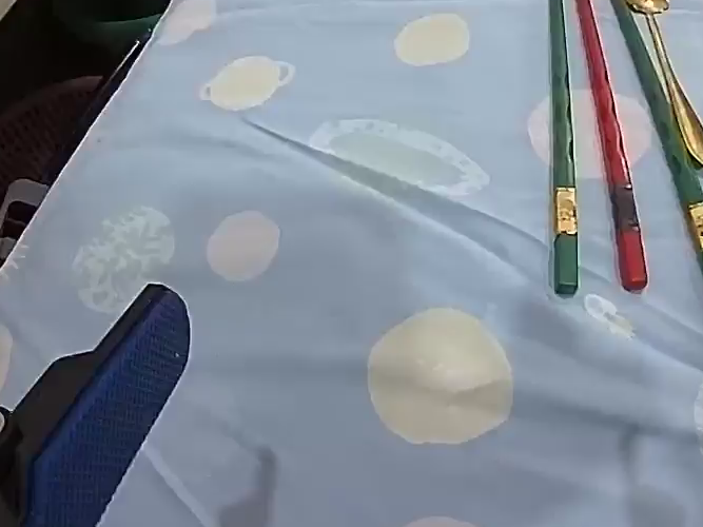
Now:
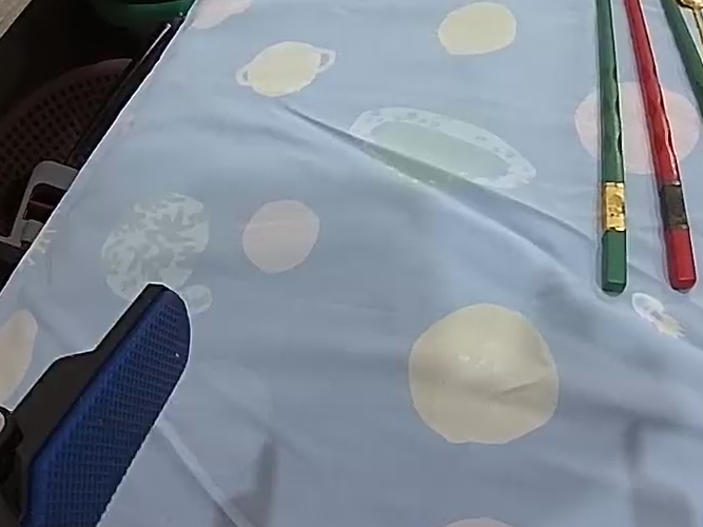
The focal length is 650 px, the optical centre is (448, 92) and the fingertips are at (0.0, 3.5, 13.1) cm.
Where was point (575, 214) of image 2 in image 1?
[529, 219]
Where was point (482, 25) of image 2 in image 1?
[437, 36]
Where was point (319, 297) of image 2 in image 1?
[283, 305]
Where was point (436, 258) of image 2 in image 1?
[394, 265]
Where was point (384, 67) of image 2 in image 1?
[343, 80]
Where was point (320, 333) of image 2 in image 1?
[284, 340]
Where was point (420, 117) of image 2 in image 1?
[377, 128]
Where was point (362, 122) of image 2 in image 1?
[321, 134]
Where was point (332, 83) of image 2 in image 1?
[293, 96]
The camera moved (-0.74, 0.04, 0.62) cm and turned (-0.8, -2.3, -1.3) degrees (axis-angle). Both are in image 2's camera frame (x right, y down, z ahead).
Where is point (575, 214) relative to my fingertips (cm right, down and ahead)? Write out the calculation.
Match in image 1: (529, 219)
Lens distortion: too large to triangulate
Estimated depth ≈ 22.0 cm
Right of the camera = (x − centre x) × depth / focal length = (575 − 448) × 22.0 / 650 = 4.3 cm
Down from the camera = (y − centre y) × depth / focal length = (214 − 92) × 22.0 / 650 = 4.1 cm
From the fingertips = (right, down, depth) − fingertips = (4.3, 4.1, 22.0) − (0.0, 3.5, 13.1) = (4.3, 0.6, 8.9) cm
Between the fingers? no
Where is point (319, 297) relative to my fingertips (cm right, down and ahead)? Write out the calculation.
Match in image 1: (283, 305)
Lens distortion: too large to triangulate
Estimated depth ≈ 21.0 cm
Right of the camera ≈ -4.4 cm
Down from the camera ≈ 7.0 cm
From the fingertips = (right, down, depth) − fingertips = (-4.4, 7.0, 21.0) − (0.0, 3.5, 13.1) = (-4.4, 3.5, 7.9) cm
Between the fingers? no
